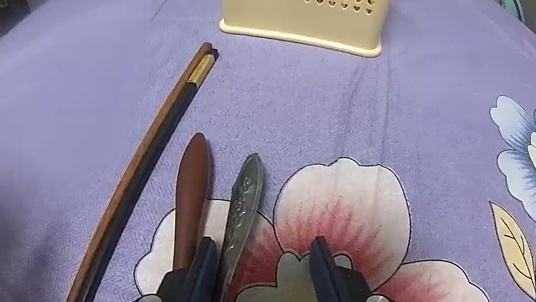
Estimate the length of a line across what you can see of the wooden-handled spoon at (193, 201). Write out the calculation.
Actual size ≈ 1.5 cm
Edge pixels: (175, 200), (207, 203)
Size in the image = √((207 − 175)² + (203 − 200)²) = 32 px
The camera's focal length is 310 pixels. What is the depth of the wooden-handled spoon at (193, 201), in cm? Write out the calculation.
Depth = focal length × actual size ÷ size in the image = 310 × 1.5 ÷ 32 = 14.5 cm
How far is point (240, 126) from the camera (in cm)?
17.1
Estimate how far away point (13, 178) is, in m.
0.150
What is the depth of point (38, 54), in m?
0.236
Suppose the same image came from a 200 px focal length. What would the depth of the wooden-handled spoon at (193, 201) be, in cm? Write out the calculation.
Depth = focal length × actual size ÷ size in the image = 200 × 1.5 ÷ 32 = 9.4 cm
